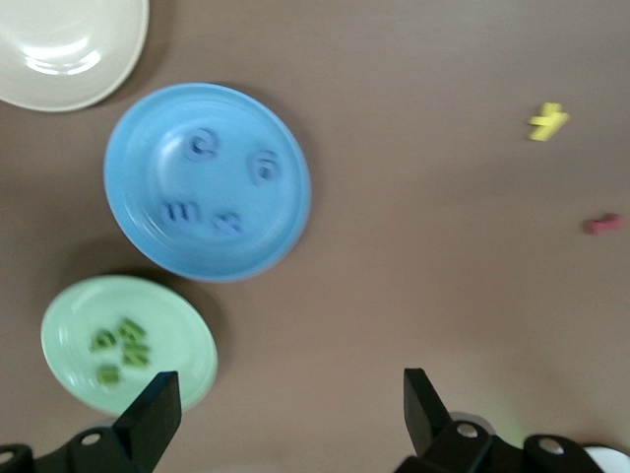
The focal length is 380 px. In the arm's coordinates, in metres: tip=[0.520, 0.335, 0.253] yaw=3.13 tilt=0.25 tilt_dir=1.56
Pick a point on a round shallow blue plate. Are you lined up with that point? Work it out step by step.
Round shallow blue plate: pixel (209, 182)
Going straight down, the gripper lands at: (303, 212)
Offset right in the image ≈ -0.096 m
Offset up in the image ≈ 0.027 m
Image right, in the arm's axes = (cos(yaw), sin(yaw)) = (cos(3.13), sin(3.13)) = (-1.000, 0.012)
Image up, in the arm's axes = (-sin(yaw), cos(yaw)) = (-0.012, -1.000)
Move = offset right × image right + offset up × image up = -0.096 × (-1.000, 0.012) + 0.027 × (-0.012, -1.000) = (0.096, -0.028) m
Target = tip + move = (0.520, 0.335) + (0.096, -0.028) = (0.616, 0.307) m
Length of the move = √(0.096² + (-0.028)²) = 0.100 m
Lined up (within 0.02 m)? 0.100 ≥ 0.02, so no
